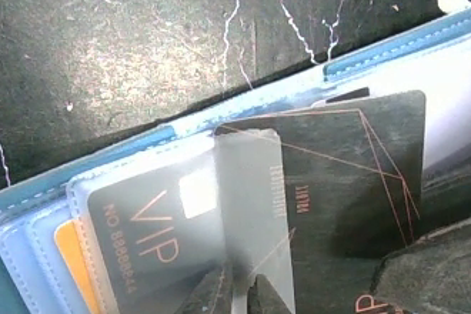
**Question:** Turn the picture upside down. Is the dark VIP credit card at (x=360, y=173) now to the right or left of the orange card at (x=83, y=279)?
**Answer:** Left

**Question:** Which vertical rule-of-thirds line is the dark VIP credit card at (x=360, y=173) nearer to: left or right?
**Answer:** Right

**Question:** If the camera pans right, does the grey VIP card at (x=147, y=244) leave the frame earlier or later than whatever is at the centre right now?
**Answer:** Earlier

